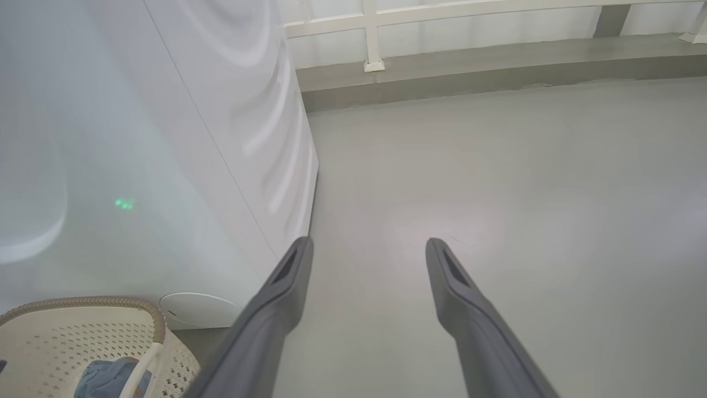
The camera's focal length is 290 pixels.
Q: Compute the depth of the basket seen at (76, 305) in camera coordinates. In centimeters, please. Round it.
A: 36
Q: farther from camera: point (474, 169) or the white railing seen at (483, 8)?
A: white railing seen at (483, 8)
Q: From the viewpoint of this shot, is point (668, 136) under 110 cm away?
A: Yep
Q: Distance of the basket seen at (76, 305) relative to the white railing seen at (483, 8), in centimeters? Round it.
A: 112
